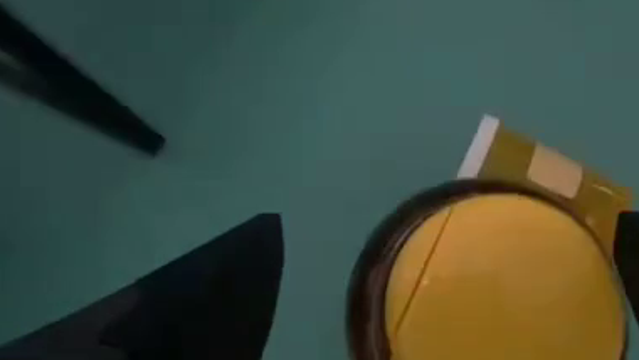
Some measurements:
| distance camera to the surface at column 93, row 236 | 26.4 cm |
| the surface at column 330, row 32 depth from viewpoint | 27.2 cm |
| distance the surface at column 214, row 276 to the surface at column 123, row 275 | 19.0 cm |
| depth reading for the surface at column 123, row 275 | 25.7 cm |
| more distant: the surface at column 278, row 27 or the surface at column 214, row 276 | the surface at column 278, row 27 |
